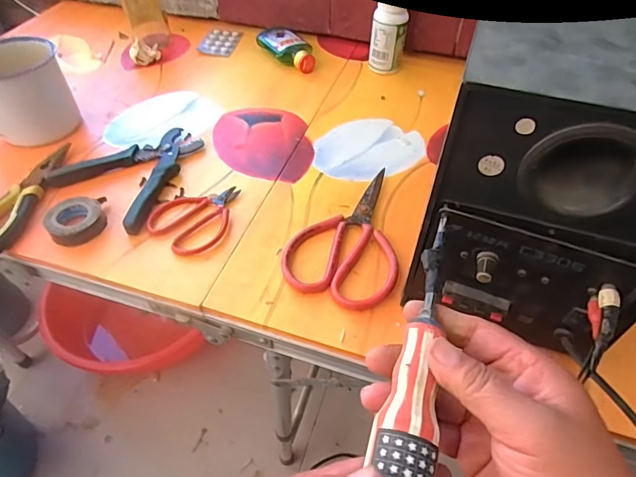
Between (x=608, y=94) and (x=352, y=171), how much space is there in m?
0.319

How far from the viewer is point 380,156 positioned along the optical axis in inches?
21.61

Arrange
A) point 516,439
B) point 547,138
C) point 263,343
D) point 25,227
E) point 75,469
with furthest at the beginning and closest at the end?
point 75,469 > point 25,227 > point 263,343 > point 547,138 > point 516,439

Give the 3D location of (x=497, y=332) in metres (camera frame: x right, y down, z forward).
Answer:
(0.101, 0.053, 0.252)

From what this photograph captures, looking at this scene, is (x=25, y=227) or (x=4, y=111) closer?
(x=25, y=227)

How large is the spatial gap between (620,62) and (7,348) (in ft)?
3.642

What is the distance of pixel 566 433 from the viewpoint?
0.648 feet

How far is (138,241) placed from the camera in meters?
0.461

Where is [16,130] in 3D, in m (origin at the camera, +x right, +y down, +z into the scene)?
(-0.366, -0.132, 0.542)

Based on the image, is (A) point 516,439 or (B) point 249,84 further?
(B) point 249,84

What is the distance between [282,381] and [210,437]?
17.76 inches

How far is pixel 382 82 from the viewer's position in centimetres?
65.6

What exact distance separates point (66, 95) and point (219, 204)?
0.269 meters

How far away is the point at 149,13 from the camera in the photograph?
0.698m

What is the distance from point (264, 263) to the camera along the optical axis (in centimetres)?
44.1

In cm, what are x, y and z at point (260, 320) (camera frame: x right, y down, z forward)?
(-5.1, 7.3, 39.7)

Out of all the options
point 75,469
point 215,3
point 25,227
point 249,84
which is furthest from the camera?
point 75,469

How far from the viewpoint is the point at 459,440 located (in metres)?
0.260

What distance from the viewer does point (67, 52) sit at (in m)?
0.708

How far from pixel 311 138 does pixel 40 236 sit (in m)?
0.324

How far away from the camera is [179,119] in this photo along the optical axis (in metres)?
0.597

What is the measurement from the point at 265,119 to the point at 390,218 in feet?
0.755

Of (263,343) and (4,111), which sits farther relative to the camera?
(4,111)
